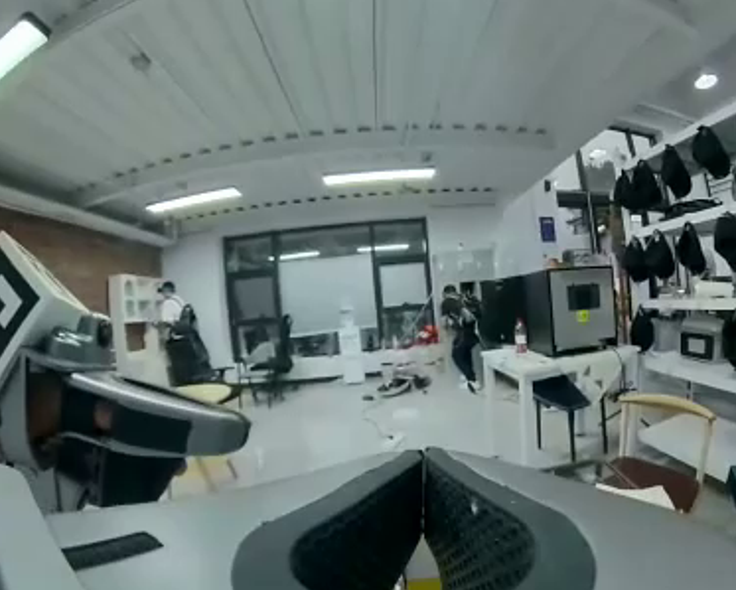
Is the distance from the camera to the surface at (454,411) smaller than the distance from the camera to the surface at (275,233)? Write 1 for yes and 0 for no.
Answer:
1
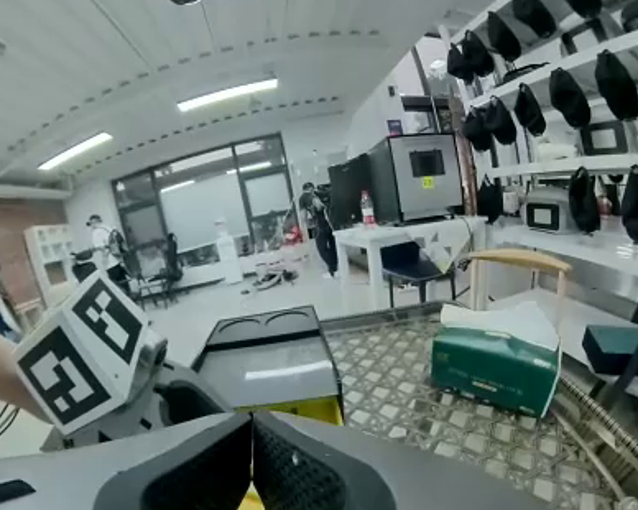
Is the distance from the camera to the surface at (301,267) smaller than the distance from the camera to the surface at (201,412)? Write 1 for yes and 0 for no.
Answer:
0
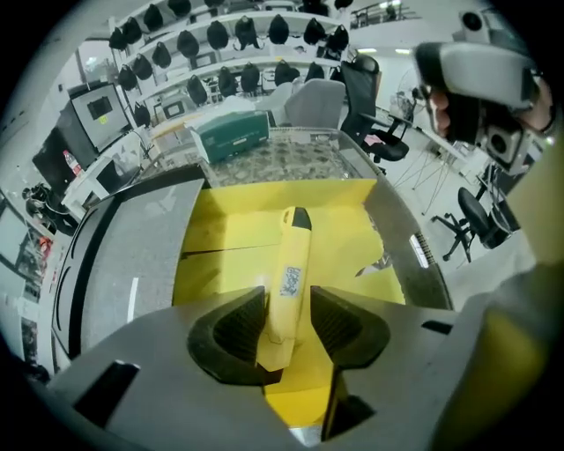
Is the distance from the camera to the surface at (324,125) smaller than the distance from the camera to the surface at (170,192)? Write 1 for yes and 0 for no.
Answer:
0
